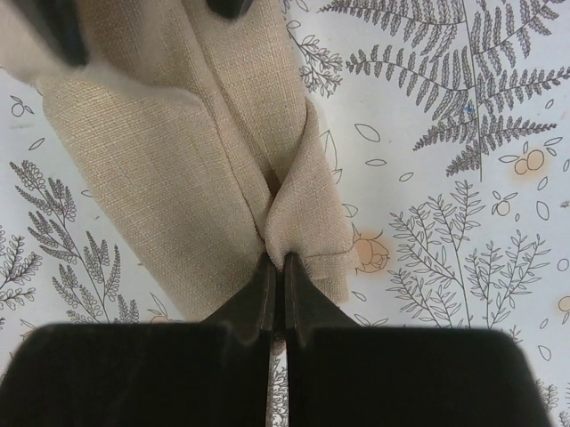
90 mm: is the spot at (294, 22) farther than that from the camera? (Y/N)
Y.
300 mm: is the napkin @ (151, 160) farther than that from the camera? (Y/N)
N.
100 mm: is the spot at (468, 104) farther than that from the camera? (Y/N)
Y.
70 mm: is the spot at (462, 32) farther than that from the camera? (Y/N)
Y.
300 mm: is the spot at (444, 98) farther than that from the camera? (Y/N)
N.
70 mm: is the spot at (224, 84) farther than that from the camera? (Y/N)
Y.
